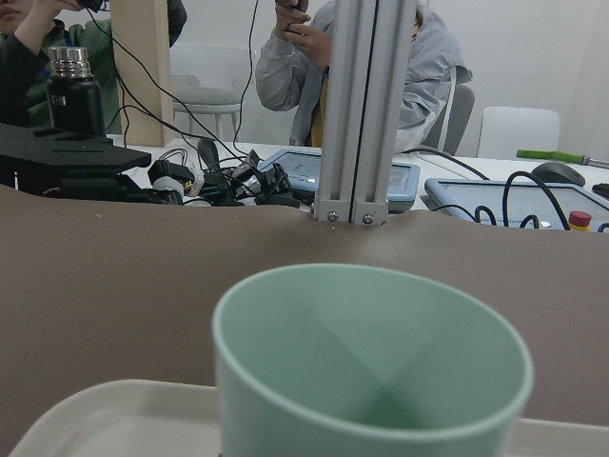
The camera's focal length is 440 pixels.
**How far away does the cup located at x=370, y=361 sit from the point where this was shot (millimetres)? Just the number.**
163

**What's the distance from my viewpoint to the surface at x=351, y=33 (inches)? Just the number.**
14.1

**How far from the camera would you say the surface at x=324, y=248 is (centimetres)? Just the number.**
37.2

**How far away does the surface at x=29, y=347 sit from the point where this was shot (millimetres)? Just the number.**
242

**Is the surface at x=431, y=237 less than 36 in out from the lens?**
yes

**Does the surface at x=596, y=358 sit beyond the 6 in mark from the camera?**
yes

